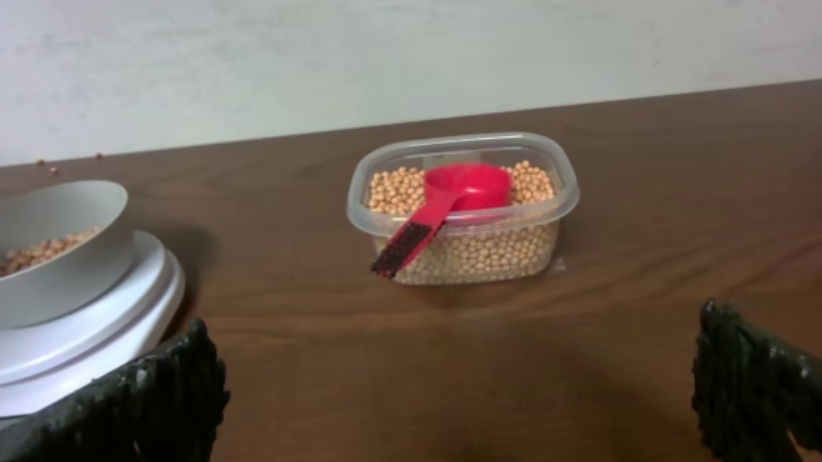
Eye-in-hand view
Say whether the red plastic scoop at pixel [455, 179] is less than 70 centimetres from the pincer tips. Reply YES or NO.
YES
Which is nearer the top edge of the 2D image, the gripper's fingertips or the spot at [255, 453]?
the gripper's fingertips
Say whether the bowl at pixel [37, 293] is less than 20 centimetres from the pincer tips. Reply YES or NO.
NO
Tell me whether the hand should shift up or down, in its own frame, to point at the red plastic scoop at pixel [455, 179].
down
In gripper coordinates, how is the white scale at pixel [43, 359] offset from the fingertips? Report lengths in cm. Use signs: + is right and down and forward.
[-23.6, 13.3, 13.9]
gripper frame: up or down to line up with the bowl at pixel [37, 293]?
down
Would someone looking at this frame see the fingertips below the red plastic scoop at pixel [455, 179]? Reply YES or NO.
YES
